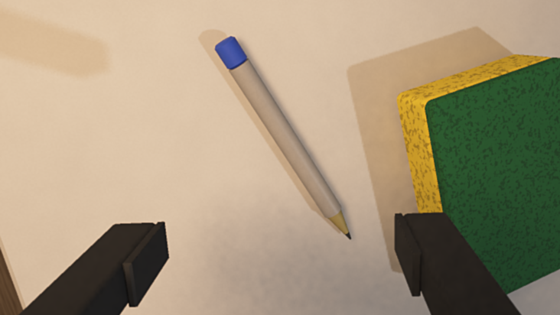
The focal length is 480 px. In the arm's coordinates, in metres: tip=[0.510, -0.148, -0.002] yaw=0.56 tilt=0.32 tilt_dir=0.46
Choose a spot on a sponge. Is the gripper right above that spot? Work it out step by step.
Sponge: at (498, 163)
Spot straight below the gripper: (231, 156)
Offset right in the picture ≈ 0.109 m
Offset up in the picture ≈ -0.009 m
Picture right, in the arm's axes = (cos(yaw), sin(yaw)) = (cos(0.56), sin(0.56)) = (0.847, 0.531)
Picture up, in the arm's axes = (-sin(yaw), cos(yaw)) = (-0.531, 0.847)
Move = offset right × picture right + offset up × picture up = 0.109 × (0.847, 0.531) + (-0.009) × (-0.531, 0.847) = (0.097, 0.050) m
Target = tip + move = (0.510, -0.148) + (0.097, 0.050) = (0.607, -0.098) m
Distance to move = √(0.097² + 0.050²) = 0.109 m
Lined up (within 0.02 m)? 0.109 ≥ 0.02, so no
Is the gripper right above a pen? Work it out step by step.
Pen: at (280, 130)
Spot straight below the gripper: (231, 156)
Offset right in the picture ≈ 0.019 m
Offset up in the picture ≈ 0.011 m
Picture right, in the arm's axes = (cos(yaw), sin(yaw)) = (cos(0.56), sin(0.56)) = (0.847, 0.531)
Picture up, in the arm's axes = (-sin(yaw), cos(yaw)) = (-0.531, 0.847)
Move = offset right × picture right + offset up × picture up = 0.019 × (0.847, 0.531) + 0.011 × (-0.531, 0.847) = (0.010, 0.019) m
Target = tip + move = (0.510, -0.148) + (0.010, 0.019) = (0.520, -0.129) m
Distance to move = √(0.010² + 0.019²) = 0.021 m
Lined up (within 0.02 m)? 0.021 ≥ 0.02, so no
